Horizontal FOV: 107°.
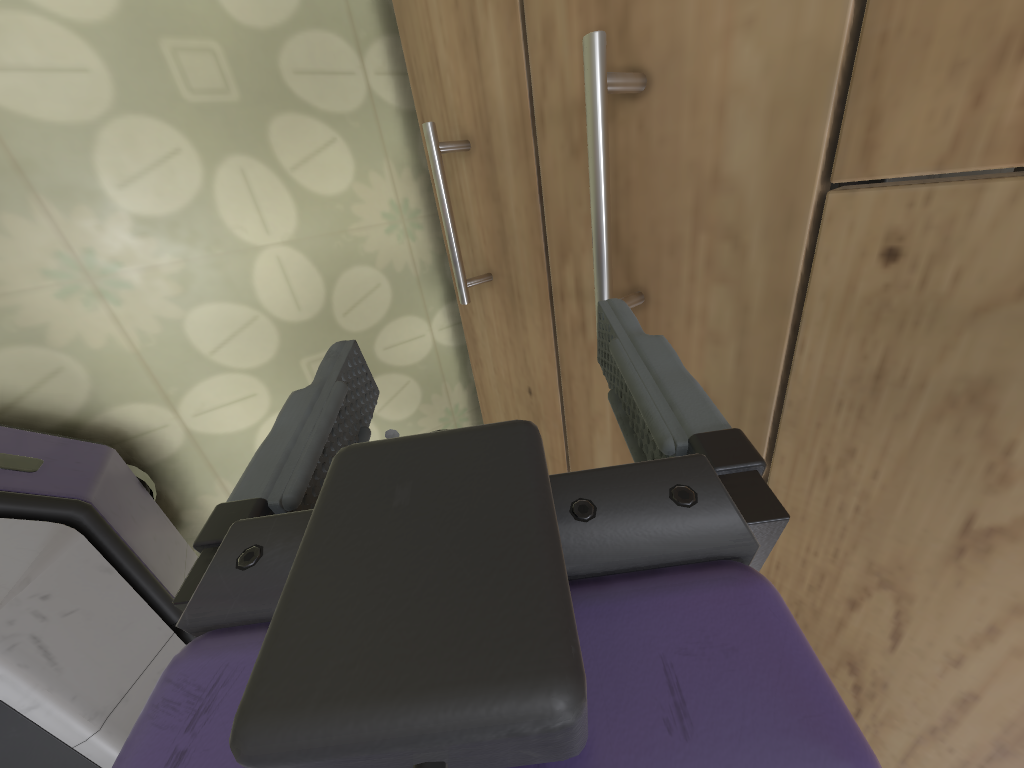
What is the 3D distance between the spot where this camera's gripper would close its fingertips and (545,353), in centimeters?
25.2

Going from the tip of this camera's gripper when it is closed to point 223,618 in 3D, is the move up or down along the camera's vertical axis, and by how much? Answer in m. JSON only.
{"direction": "down", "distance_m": 0.052}

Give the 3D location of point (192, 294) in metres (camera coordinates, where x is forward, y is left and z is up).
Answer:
(0.421, 0.353, 0.099)

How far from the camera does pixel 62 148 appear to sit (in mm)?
341

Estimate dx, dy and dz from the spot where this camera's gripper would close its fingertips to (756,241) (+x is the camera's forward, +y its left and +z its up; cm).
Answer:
(5.0, -14.5, 6.3)

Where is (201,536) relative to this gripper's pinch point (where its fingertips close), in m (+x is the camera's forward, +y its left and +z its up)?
(-0.073, 0.056, -0.048)

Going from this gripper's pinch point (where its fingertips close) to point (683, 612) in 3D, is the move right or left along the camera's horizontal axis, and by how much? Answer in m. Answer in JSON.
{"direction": "right", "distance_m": 0.036}

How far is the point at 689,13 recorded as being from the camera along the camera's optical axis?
192 mm

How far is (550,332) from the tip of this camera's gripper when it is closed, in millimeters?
235

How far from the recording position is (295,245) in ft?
1.525

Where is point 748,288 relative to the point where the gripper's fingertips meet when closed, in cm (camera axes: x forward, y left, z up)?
(6.2, -14.8, 4.0)

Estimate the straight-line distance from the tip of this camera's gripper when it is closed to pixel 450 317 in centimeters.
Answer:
47.7

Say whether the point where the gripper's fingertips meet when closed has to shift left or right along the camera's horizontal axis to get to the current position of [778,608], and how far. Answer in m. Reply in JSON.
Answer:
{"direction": "right", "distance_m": 0.049}

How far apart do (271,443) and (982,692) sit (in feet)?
1.190

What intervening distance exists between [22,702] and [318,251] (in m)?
0.444

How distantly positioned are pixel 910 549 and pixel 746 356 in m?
0.130

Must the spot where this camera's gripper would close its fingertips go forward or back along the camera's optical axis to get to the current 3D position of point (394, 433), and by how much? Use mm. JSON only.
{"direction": "back", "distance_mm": 97}

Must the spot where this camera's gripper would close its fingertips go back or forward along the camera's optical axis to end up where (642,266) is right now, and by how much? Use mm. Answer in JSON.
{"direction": "forward", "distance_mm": 112}

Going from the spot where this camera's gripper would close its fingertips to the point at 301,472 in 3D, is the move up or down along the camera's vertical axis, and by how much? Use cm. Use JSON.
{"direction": "down", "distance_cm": 3.7}

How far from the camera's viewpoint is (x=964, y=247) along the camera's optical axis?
0.150 meters
